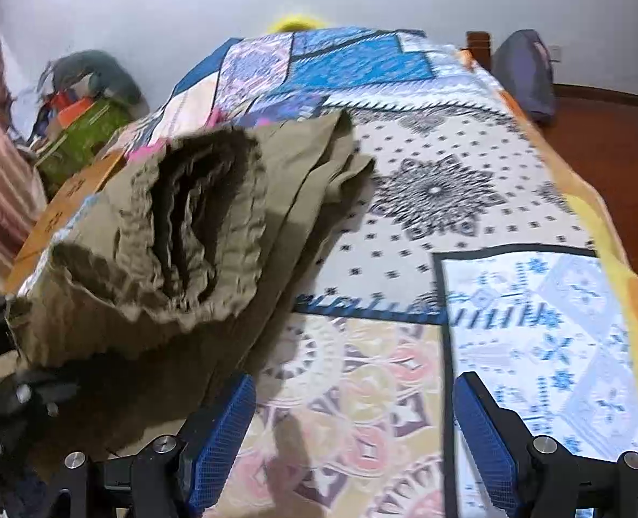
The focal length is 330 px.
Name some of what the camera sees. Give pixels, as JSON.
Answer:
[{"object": "pants", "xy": [189, 217]}, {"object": "cardboard box", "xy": [70, 189]}]

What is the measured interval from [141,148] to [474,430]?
788 mm

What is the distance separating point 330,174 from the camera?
22.8cm

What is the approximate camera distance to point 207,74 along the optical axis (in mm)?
699

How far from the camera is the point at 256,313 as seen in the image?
0.16 meters

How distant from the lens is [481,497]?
107 millimetres

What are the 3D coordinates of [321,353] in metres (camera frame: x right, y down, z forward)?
(0.001, 0.046, 0.162)

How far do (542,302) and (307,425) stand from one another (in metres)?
0.15

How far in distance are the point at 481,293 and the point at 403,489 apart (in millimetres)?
123

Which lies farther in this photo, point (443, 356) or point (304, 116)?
point (304, 116)

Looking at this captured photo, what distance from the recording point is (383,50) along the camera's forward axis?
1.665 ft

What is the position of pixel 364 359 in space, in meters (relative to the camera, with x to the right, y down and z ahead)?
(0.022, 0.049, 0.158)

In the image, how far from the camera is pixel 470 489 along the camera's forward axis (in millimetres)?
111

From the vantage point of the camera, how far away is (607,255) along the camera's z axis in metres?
0.18

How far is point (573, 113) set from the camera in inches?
46.57

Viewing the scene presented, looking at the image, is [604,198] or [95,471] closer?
[95,471]

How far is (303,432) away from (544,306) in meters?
0.15

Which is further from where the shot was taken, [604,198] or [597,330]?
[604,198]
